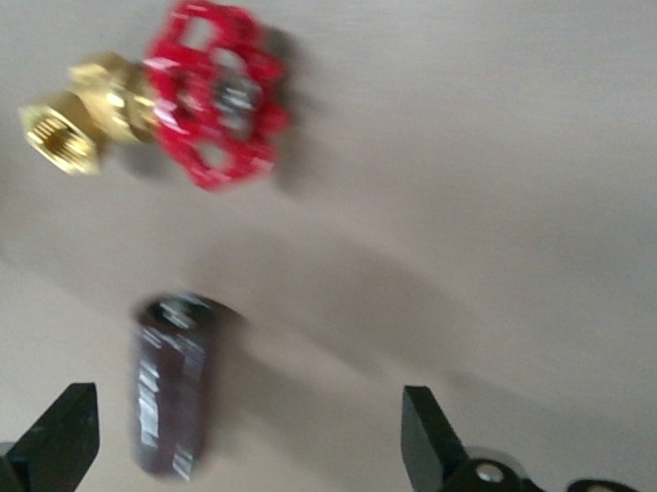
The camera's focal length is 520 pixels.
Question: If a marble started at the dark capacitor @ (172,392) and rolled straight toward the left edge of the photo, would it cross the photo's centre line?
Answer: no

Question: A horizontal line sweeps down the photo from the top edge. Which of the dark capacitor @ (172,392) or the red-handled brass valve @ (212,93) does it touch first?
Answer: the red-handled brass valve

